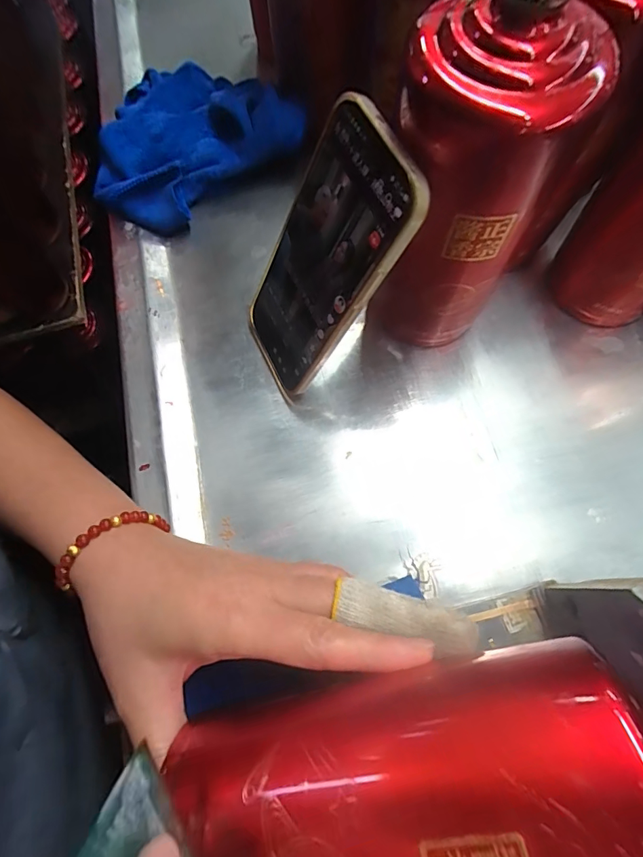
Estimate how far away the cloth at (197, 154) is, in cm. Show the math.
Edge pixels: (99, 136), (305, 136)
Physical size across the view ≈ 17.5 cm
Size in pixels = 305 - 99 = 206 px
Focal length ≈ 440 px
Distance = focal length × physical size / size in pixels = 440 × 17.5 / 206 = 37.4 cm
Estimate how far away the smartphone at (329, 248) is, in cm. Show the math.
Edge pixels: (394, 133), (282, 395)
Physical size across the view ≈ 16.3 cm
Size in pixels = √((394 - 282)² + (395 - 133)²) = 285 px
Distance = focal length × physical size / size in pixels = 440 × 16.3 / 285 = 25.2 cm
